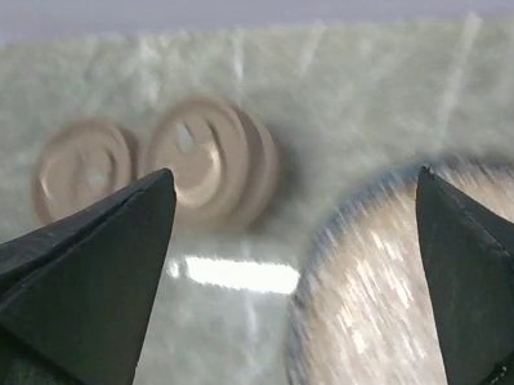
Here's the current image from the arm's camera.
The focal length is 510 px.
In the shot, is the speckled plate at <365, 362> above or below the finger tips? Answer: Below.
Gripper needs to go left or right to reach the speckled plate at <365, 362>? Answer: Right.
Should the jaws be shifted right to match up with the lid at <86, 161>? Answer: No.
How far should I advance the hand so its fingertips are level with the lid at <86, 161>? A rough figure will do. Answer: 18 cm.
